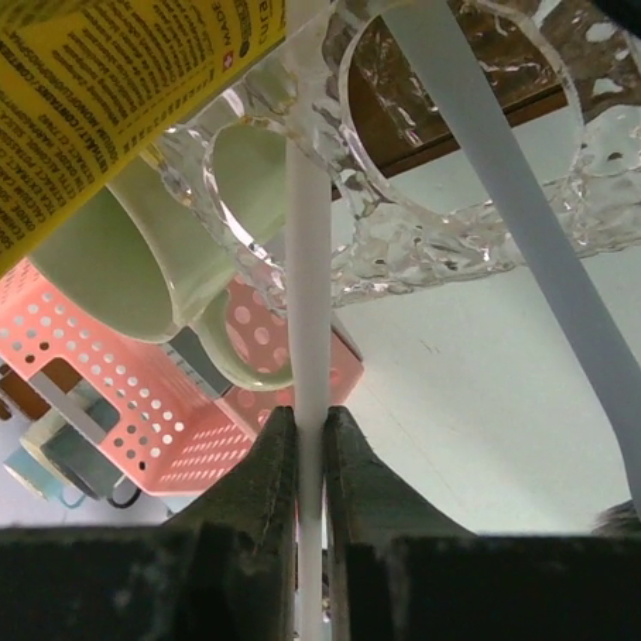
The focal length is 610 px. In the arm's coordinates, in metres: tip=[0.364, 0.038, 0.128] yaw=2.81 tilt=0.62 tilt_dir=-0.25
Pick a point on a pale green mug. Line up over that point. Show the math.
Pale green mug: pixel (132, 260)
Going straight down, the gripper lands at: (508, 170)
Offset right in the image ≈ -0.091 m
Offset up in the image ≈ -0.019 m
Image right, in the arm's axes = (cos(yaw), sin(yaw)) = (cos(2.81), sin(2.81)) = (-0.946, 0.326)
Image up, in the arm's axes = (-sin(yaw), cos(yaw)) = (-0.326, -0.946)
Move = offset right × image right + offset up × image up = -0.091 × (-0.946, 0.326) + (-0.019) × (-0.326, -0.946) = (0.092, -0.012) m
Target = tip + move = (0.364, 0.038) + (0.092, -0.012) = (0.456, 0.026) m
Length of the move = √(0.092² + (-0.012)²) = 0.093 m
Lined up already (within 0.02 m)? 0.093 ≥ 0.02, so no
